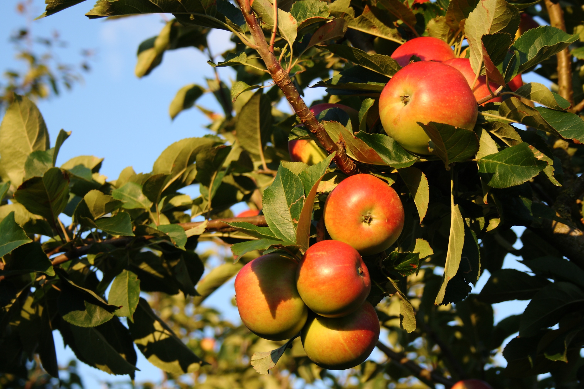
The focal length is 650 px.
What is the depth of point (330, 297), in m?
0.48
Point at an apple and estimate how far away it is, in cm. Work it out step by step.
Location: (426, 103)
Endpoints: (381, 119), (469, 87)
Span in pixels = √((469 − 381)² + (119 − 87)²) = 94 px
Real span ≈ 7.4 cm
Depth = focal length × real span ÷ span in pixels = 650 × 7.4 ÷ 94 = 51.2 cm
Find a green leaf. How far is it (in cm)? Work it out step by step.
Location: (452, 251)
Endpoints: (441, 303), (457, 204)
Span in pixels = √((457 − 441)² + (303 − 204)²) = 100 px
Real span ≈ 7.9 cm
Depth = focal length × real span ÷ span in pixels = 650 × 7.9 ÷ 100 = 51.4 cm
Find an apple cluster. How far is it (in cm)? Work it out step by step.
Location: (326, 279)
Endpoints: (285, 339), (385, 183)
Span in pixels = √((385 − 285)² + (339 − 183)²) = 185 px
Real span ≈ 14.4 cm
Depth = focal length × real span ÷ span in pixels = 650 × 14.4 ÷ 185 = 50.6 cm
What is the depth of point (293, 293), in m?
0.50
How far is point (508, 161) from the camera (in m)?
0.49
